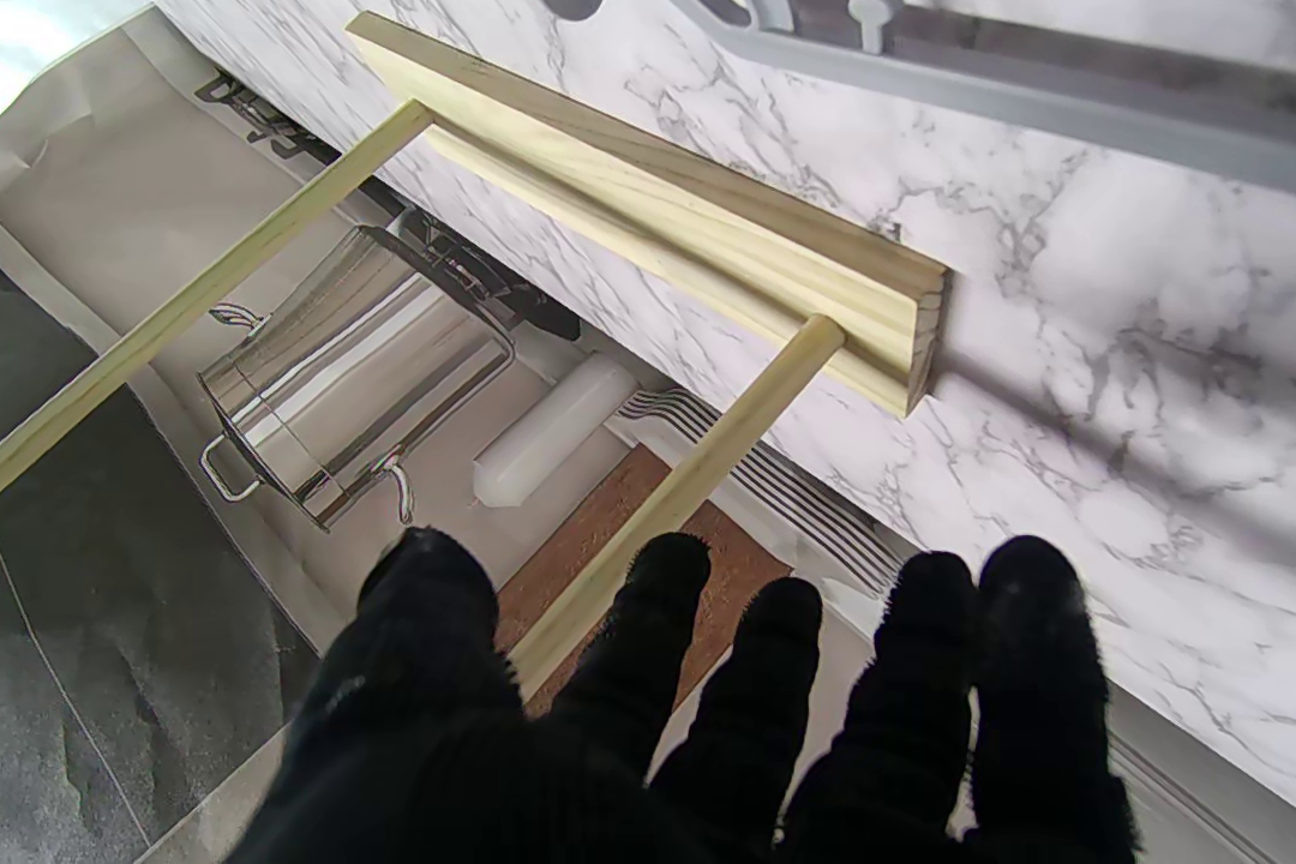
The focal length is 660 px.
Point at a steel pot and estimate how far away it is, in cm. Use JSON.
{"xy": [348, 373], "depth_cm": 63.7}
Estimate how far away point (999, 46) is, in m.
0.128
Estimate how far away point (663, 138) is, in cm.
24.0
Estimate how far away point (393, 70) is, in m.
0.336
